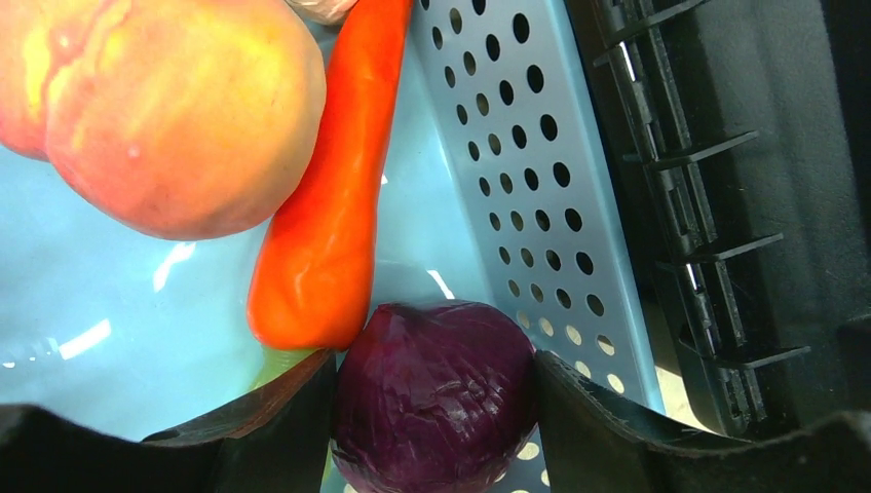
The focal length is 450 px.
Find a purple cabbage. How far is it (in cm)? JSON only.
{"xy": [433, 408], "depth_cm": 11.3}
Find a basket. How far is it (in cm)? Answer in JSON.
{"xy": [500, 233], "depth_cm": 18.0}
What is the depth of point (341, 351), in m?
0.149
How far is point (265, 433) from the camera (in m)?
0.075
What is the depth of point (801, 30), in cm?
8.4
